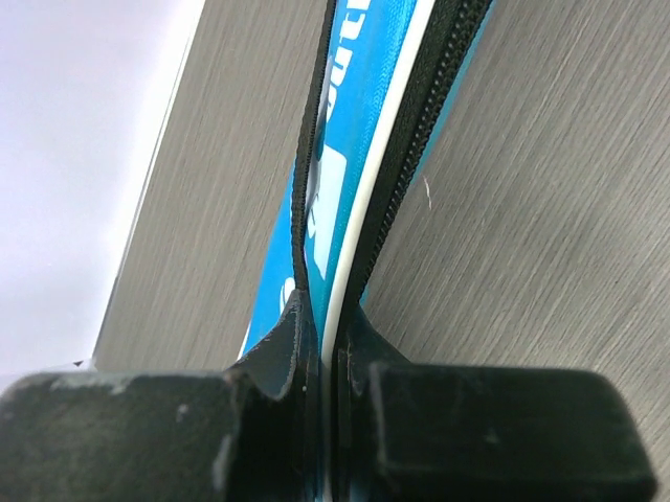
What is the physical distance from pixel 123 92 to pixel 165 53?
0.066m

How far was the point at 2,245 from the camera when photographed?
17.35 inches

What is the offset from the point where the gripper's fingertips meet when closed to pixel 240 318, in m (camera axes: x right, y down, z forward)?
(-0.093, 0.047, 0.264)

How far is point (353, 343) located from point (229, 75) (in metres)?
0.398

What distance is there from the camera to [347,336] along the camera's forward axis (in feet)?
0.332

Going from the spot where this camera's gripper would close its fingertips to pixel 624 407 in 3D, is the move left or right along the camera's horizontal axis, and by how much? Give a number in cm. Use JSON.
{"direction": "right", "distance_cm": 2.7}

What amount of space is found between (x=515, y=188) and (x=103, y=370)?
56.9 centimetres

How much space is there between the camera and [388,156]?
8.7 centimetres

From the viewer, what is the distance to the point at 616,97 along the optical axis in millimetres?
238

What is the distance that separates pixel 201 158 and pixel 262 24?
0.149 m

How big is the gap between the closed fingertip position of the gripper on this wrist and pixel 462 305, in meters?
0.169

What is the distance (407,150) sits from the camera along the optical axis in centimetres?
8.7

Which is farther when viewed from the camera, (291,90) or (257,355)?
(291,90)

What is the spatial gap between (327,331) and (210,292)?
366 mm

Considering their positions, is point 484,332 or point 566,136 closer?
point 566,136

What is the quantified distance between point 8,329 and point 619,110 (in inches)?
25.26

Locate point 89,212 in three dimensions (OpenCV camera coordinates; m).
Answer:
(-0.298, -0.049, 0.492)

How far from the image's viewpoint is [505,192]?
0.273m

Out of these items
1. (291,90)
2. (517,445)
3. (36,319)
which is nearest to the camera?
(517,445)

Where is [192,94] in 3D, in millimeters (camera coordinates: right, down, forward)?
(-160, -176, 452)

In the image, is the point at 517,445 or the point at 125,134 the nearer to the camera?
the point at 517,445

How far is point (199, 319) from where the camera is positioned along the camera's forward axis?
448 mm

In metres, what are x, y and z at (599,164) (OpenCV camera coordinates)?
(0.157, -0.053, 0.243)

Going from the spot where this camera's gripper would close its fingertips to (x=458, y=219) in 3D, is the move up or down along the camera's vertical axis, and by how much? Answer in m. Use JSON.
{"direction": "up", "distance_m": 0.043}

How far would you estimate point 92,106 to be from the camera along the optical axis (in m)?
0.437

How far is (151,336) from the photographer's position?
19.65 inches

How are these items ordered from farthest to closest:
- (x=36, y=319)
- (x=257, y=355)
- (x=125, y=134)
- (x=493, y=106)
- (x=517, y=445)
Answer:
(x=36, y=319)
(x=125, y=134)
(x=493, y=106)
(x=257, y=355)
(x=517, y=445)
